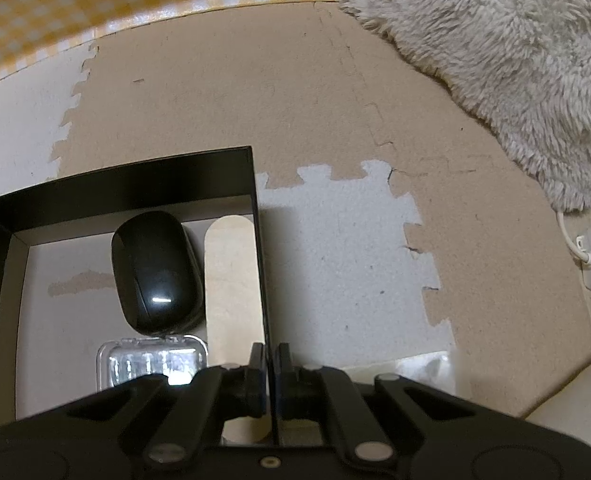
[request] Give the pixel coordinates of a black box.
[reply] x=123, y=182
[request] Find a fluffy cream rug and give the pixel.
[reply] x=512, y=44
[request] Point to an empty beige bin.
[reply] Not in this picture.
